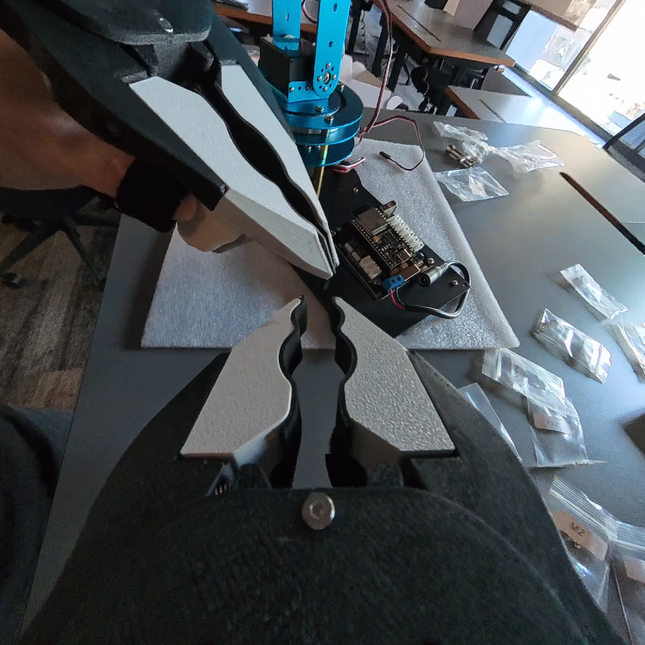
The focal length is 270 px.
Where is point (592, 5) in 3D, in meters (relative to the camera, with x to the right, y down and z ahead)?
(2.706, -3.184, 2.716)

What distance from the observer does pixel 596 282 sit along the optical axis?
0.289 metres

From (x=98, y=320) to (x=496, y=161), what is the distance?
1.729 feet

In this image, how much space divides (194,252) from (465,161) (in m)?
0.384

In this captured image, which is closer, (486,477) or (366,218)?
(486,477)

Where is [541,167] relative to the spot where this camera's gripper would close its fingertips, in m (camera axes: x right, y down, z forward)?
(0.329, -0.219, 0.252)

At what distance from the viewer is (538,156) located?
420 mm

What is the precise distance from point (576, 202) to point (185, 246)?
50.9 centimetres

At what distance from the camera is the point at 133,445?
66 millimetres

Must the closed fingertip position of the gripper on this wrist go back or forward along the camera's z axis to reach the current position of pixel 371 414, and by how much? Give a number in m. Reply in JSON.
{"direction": "back", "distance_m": 0.080}

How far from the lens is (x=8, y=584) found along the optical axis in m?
0.152

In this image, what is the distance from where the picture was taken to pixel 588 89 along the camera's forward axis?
9.482ft

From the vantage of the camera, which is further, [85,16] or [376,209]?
[376,209]

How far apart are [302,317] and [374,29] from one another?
6.273 m

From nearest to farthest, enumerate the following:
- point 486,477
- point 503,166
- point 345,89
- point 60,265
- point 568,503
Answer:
point 486,477 < point 568,503 < point 345,89 < point 503,166 < point 60,265

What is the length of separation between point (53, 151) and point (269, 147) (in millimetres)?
89

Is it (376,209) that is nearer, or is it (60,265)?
(376,209)

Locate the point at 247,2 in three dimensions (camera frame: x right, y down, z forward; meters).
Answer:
(-0.456, -1.937, 1.637)

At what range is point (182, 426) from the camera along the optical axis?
0.230 feet

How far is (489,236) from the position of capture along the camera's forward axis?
0.996 feet

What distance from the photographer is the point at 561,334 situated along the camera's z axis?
0.780ft

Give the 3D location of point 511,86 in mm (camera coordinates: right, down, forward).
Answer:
(1688, -2107, 2413)

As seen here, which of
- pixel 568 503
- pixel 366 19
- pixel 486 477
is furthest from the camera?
pixel 366 19

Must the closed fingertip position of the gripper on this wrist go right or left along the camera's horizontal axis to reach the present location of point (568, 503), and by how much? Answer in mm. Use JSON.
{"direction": "right", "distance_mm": 152}

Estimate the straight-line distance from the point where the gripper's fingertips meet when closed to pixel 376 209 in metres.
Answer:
0.104

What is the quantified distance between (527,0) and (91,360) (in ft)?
17.910

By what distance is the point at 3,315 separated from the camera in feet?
3.800
